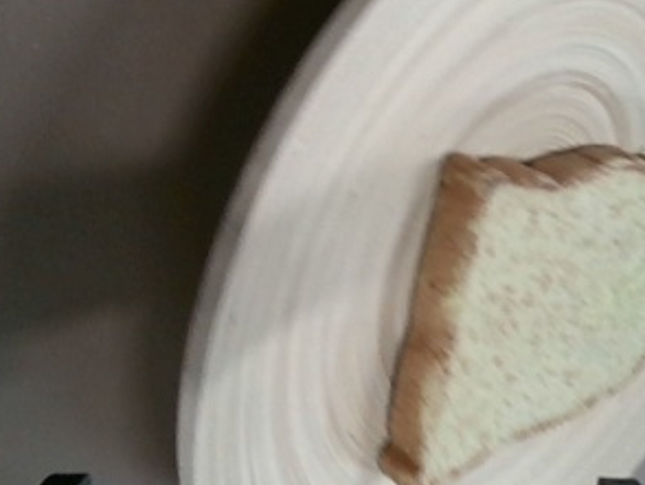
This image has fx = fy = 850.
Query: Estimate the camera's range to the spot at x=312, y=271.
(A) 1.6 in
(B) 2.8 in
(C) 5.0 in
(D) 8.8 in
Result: (D)
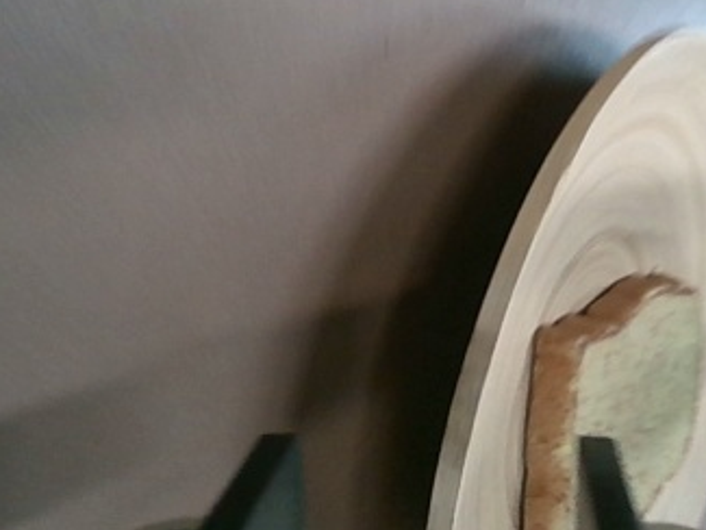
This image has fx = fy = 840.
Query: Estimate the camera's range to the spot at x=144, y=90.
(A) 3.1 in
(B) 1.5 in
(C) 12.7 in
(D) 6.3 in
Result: (D)
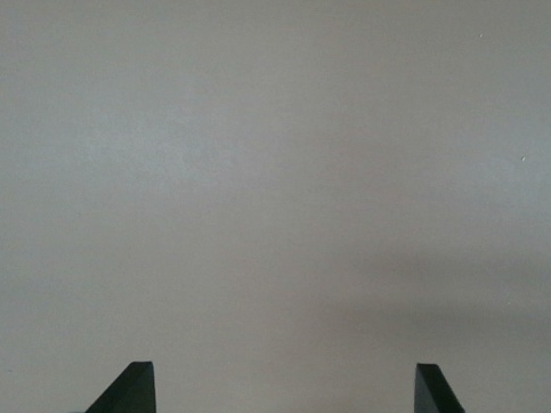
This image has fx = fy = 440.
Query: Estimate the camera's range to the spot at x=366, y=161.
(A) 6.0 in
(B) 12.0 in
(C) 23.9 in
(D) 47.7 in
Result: (C)
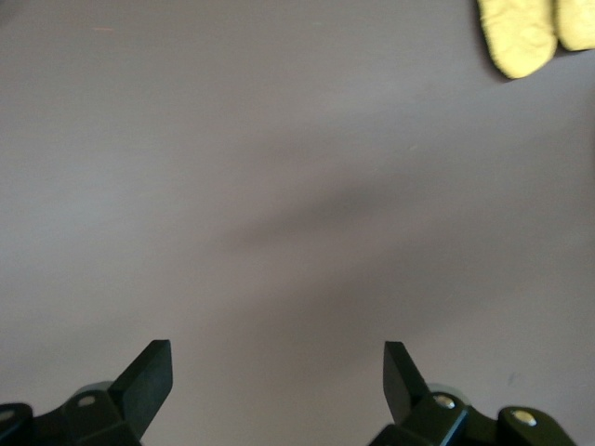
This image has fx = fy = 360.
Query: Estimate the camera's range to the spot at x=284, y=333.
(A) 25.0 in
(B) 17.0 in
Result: (B)
